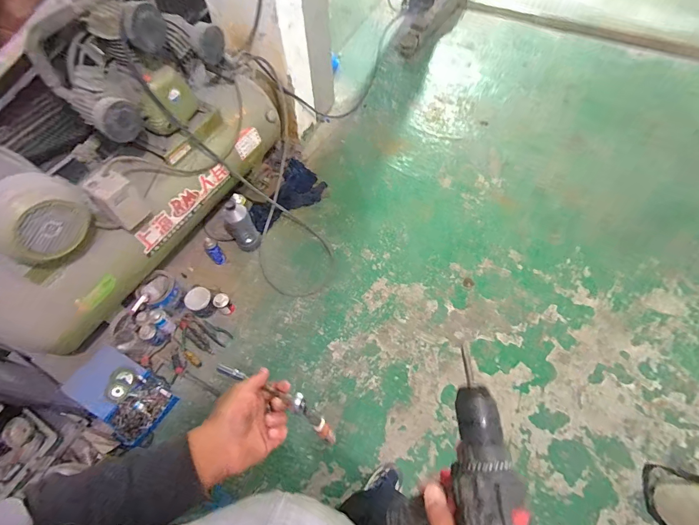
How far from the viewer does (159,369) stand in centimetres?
145.9

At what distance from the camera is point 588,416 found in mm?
1370

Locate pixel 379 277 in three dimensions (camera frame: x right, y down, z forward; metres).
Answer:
(0.140, 0.069, 1.676)

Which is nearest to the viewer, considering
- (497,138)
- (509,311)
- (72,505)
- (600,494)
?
(72,505)

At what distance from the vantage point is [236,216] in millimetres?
1533

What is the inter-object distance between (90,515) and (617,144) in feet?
9.350

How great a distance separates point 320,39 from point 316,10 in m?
0.135

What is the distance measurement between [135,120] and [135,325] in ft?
2.628

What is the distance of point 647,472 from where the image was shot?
1.262 metres

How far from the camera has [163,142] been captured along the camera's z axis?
1350 mm

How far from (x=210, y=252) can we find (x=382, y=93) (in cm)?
154.1

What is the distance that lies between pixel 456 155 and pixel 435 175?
0.220 meters

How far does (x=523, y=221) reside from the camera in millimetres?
1831

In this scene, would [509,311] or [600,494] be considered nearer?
[600,494]

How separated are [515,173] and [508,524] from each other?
2064 mm

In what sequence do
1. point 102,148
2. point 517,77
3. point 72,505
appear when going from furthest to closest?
point 517,77
point 102,148
point 72,505

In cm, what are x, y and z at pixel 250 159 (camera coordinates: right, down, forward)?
(-46.2, -47.9, 169.4)

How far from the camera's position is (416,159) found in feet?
6.744

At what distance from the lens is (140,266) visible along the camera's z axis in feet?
4.566

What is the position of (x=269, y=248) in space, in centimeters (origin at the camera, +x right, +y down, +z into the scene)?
(-38.9, -7.0, 175.7)

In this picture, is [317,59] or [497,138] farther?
[497,138]

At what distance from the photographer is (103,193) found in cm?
108.1

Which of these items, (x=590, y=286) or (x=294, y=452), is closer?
(x=294, y=452)
